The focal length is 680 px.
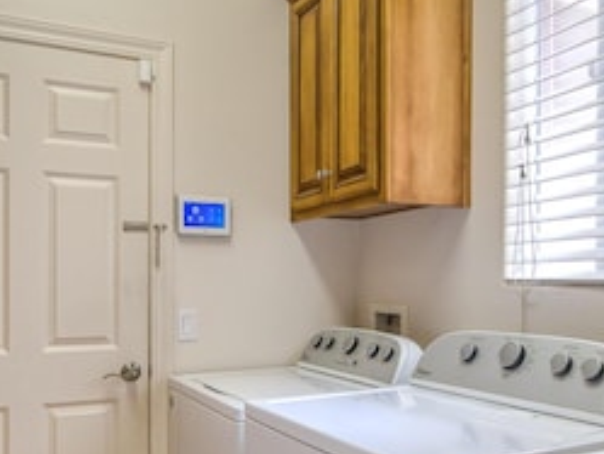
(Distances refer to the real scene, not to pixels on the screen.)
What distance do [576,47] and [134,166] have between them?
148 cm

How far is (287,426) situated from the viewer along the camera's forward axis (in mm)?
1420

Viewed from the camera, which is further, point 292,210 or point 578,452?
point 292,210

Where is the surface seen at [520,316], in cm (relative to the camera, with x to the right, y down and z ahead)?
(62, 26, 187)

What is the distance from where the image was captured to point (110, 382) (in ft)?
7.81

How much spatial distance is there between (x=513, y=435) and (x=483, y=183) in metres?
0.97

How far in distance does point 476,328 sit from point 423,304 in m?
0.31

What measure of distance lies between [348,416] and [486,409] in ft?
1.13

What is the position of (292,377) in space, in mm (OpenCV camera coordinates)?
(-30, 522, 2282)

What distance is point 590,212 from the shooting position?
169cm

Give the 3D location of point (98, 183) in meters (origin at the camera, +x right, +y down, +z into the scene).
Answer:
(-0.69, -0.13, 2.45)

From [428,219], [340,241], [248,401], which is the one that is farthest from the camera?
[340,241]

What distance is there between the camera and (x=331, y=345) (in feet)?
7.97

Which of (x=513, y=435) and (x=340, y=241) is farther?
(x=340, y=241)

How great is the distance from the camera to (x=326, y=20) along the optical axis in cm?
243

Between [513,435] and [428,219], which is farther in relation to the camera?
[428,219]

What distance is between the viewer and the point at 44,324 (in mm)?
2321

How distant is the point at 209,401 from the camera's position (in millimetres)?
1922

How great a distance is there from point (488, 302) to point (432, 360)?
10.9 inches

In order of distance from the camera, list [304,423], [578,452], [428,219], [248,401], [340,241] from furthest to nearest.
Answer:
[340,241] > [428,219] > [248,401] > [304,423] > [578,452]

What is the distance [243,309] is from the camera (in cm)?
259

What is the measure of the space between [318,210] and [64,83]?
947 mm

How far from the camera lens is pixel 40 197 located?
7.75 feet
